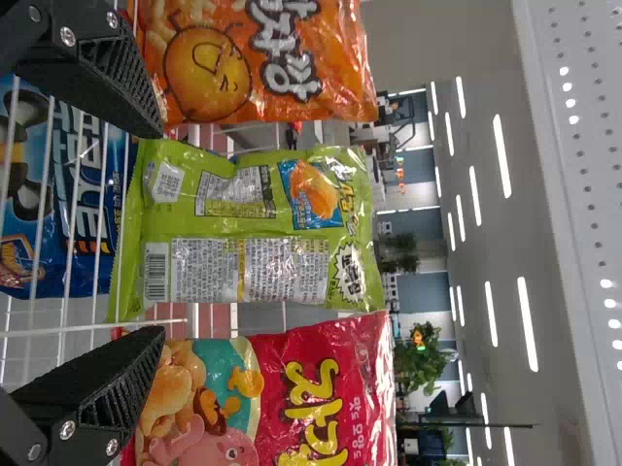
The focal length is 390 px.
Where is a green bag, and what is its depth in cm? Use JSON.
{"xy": [244, 228], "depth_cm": 31.9}
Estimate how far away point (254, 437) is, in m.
0.273
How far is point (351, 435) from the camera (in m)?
0.288
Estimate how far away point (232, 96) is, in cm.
33.6
